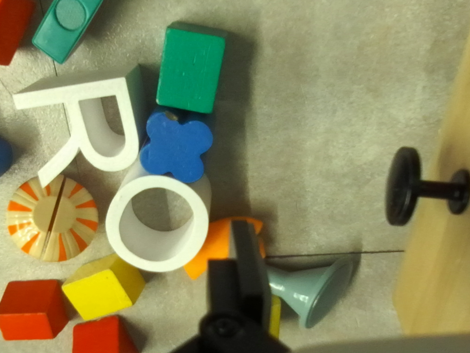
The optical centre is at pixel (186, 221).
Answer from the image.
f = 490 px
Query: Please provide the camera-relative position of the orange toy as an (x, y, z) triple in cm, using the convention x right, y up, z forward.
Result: 1.8, -1.3, 31.4
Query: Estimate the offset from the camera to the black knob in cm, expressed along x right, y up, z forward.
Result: 8.1, 1.5, 18.3
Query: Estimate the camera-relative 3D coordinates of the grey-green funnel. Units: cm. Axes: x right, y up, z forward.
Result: 8.0, -4.1, 30.4
